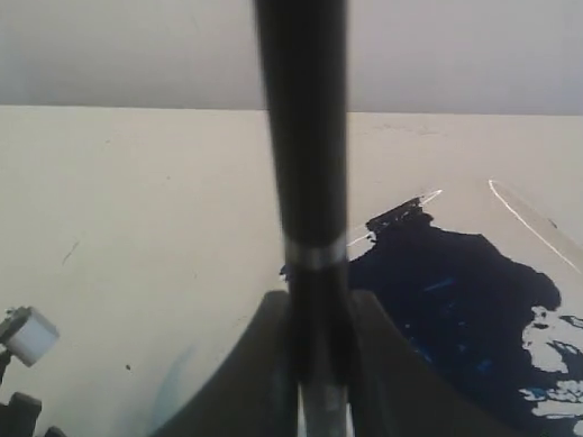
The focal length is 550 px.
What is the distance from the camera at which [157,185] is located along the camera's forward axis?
643 millimetres

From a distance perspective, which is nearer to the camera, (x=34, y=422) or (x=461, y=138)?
(x=34, y=422)

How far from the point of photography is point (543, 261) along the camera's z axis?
1.498 ft

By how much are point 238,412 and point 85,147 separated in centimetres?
71.6

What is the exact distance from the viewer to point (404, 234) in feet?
1.658

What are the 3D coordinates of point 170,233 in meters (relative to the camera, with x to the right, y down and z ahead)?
(-0.126, 0.015, 0.580)

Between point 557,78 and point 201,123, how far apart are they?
43.6cm

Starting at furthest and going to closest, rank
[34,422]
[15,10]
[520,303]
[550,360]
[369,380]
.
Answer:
[15,10]
[520,303]
[550,360]
[34,422]
[369,380]

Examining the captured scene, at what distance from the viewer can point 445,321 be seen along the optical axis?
17.13 inches

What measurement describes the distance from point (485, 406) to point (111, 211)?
0.432m

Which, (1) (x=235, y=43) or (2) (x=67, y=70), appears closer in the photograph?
(1) (x=235, y=43)

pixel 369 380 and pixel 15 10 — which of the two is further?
pixel 15 10

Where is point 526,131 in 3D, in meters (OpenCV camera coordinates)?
(0.252, -0.093, 0.586)

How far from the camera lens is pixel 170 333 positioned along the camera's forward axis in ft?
1.600

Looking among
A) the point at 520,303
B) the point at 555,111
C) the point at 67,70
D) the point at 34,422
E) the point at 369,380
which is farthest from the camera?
the point at 67,70

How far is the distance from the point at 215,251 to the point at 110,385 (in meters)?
0.152

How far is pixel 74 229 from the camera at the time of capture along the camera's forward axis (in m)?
0.614

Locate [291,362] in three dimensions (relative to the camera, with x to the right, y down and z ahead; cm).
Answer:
(0.0, 2.7, 10.6)

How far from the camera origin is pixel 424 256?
48.4 cm

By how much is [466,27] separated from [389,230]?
27.3cm

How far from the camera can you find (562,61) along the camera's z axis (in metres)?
0.605

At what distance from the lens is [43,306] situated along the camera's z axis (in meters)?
0.539
